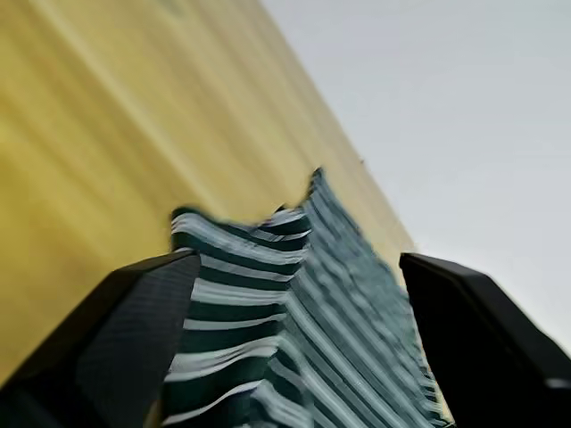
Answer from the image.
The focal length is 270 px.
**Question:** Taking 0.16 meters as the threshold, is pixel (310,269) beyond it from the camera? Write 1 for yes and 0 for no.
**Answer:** 1

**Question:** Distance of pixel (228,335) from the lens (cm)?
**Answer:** 15.9 centimeters

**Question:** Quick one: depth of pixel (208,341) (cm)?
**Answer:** 14.6 centimeters

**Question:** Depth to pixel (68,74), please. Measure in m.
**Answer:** 0.149 meters

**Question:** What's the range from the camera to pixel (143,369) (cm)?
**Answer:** 6.4 centimeters

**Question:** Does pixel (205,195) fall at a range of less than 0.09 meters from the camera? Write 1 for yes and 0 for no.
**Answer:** 0

